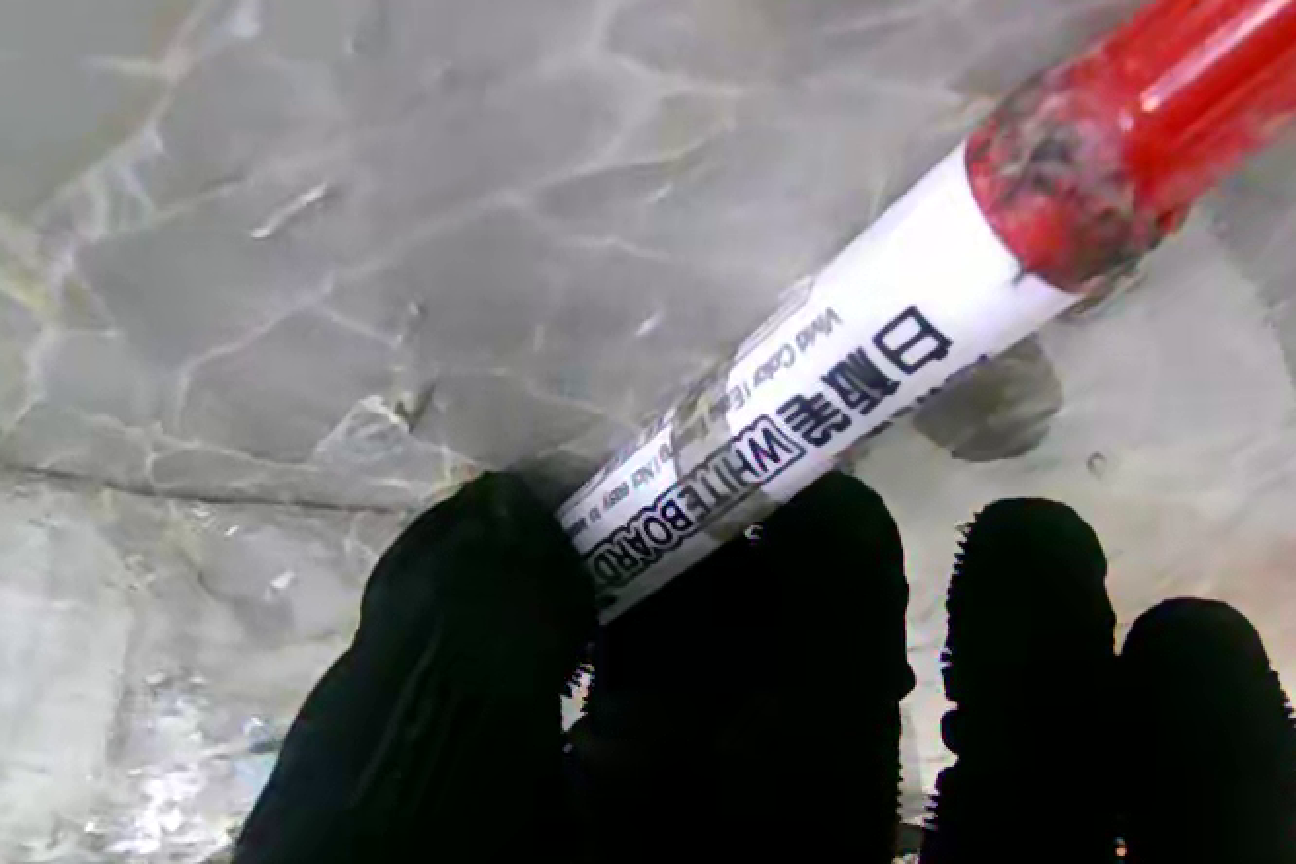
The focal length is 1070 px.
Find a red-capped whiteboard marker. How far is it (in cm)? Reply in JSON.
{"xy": [1106, 144], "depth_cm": 6.8}
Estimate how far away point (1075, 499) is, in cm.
13.8
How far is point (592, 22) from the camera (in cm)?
6.7
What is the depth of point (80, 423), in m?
0.10
